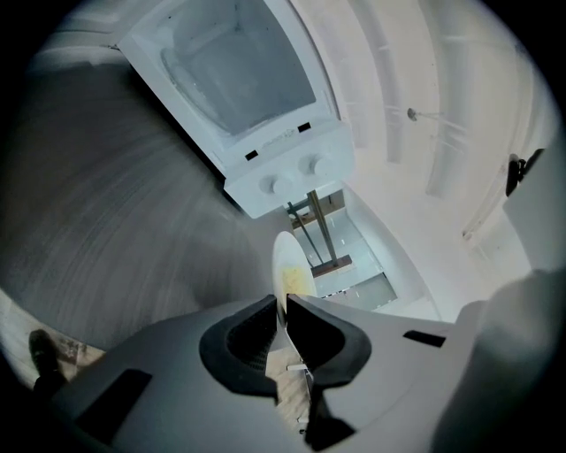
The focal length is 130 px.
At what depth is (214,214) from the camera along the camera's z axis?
201 millimetres

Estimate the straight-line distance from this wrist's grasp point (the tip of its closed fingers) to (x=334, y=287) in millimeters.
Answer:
4232

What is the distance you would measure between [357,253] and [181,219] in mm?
4455

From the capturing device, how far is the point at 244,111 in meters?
0.202

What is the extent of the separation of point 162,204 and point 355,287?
4.316m

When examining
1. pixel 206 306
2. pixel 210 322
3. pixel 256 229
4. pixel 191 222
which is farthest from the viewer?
pixel 256 229

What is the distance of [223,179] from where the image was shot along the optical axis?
268mm

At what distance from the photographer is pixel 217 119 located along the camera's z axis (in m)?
0.202

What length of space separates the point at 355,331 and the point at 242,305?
0.071m

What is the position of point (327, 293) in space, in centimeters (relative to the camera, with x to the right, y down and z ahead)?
(136.4, 192.8, 366.9)

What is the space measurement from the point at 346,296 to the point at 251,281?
4108mm

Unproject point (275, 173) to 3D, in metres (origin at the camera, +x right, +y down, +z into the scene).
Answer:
(-0.011, -0.095, 0.220)

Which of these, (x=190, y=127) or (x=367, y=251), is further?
(x=367, y=251)

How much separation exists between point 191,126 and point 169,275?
0.751ft

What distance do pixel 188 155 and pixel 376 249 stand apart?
14.556ft

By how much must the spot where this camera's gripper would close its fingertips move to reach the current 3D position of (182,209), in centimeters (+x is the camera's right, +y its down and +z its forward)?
(-13.4, -7.8, 3.6)

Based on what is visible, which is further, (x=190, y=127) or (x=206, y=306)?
(x=190, y=127)

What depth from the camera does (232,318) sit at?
0.220ft

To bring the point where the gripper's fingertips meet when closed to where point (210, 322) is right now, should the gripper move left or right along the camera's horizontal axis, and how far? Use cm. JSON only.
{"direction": "left", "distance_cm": 4.8}

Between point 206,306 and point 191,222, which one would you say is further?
point 191,222

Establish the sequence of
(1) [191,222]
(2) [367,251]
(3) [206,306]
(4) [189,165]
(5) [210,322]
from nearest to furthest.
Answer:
1. (5) [210,322]
2. (3) [206,306]
3. (1) [191,222]
4. (4) [189,165]
5. (2) [367,251]

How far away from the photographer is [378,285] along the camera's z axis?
10.178ft

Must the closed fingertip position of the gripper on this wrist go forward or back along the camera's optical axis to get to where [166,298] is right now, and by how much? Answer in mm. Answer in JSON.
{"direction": "back", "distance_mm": 21}

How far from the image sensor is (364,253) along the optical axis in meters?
3.682

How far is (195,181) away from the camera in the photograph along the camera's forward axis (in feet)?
0.604

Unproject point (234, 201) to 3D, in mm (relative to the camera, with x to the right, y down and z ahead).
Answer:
(-102, -60, 279)

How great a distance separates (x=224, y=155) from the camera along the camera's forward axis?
0.699ft
